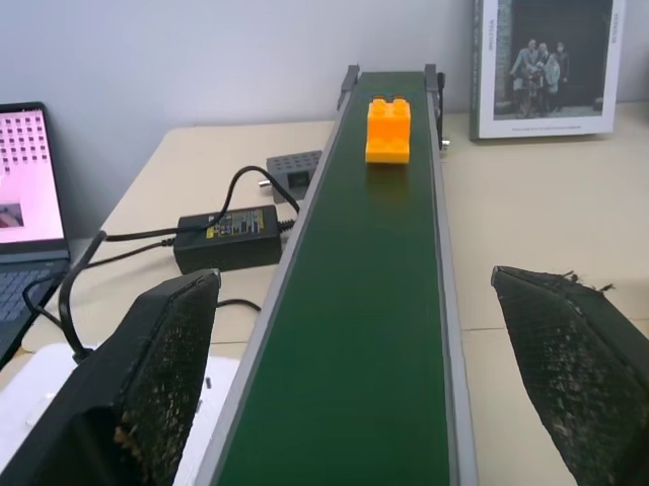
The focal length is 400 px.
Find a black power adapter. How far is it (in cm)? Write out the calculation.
Pixel: (244, 240)
Edges: (174, 248), (280, 233)
Size in pixels = sqrt((280 - 174)**2 + (248 - 233)**2) = 107 px
True size ~ 9.4 cm
Depth = focal length * true size / size in pixels = 400 * 9.4 / 107 = 35.1 cm
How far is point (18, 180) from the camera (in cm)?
68.1
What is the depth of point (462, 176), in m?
0.450
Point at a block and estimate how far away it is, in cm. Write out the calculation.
Pixel: (388, 118)
Edges: (387, 162), (389, 102)
Size in pixels = sqrt((389 - 387)**2 + (162 - 102)**2) = 60 px
True size ~ 4.8 cm
Depth = focal length * true size / size in pixels = 400 * 4.8 / 60 = 32.0 cm
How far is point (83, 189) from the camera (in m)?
0.733
